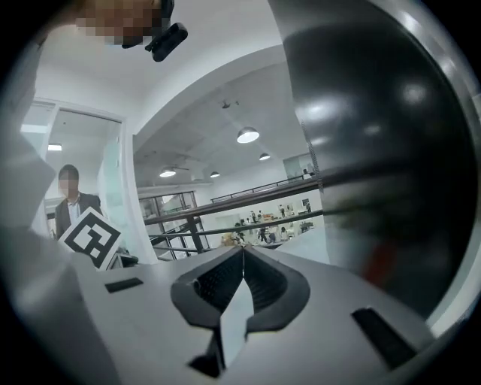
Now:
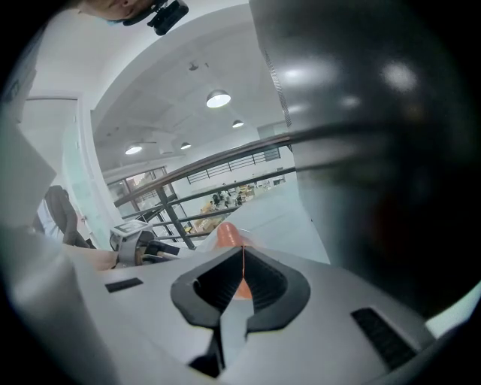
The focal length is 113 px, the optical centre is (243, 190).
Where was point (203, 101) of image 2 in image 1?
[234, 137]
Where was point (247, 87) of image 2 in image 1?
[274, 123]
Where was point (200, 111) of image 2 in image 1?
[230, 144]
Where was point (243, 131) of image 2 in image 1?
[270, 163]
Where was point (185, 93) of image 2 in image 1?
[218, 128]
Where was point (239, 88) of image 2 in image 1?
[266, 124]
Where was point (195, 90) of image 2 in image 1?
[226, 126]
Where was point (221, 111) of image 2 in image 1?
[250, 146]
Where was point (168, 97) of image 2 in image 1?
[203, 130]
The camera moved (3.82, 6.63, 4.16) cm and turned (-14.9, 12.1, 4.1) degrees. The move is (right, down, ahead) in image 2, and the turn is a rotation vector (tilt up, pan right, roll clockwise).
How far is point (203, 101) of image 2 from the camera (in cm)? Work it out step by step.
In image 1: (234, 137)
Lens distortion: too large to triangulate
Depth ~ 279.0 cm
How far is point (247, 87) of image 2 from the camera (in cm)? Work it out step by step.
In image 1: (274, 123)
Lens distortion: too large to triangulate
Depth ~ 266.6 cm
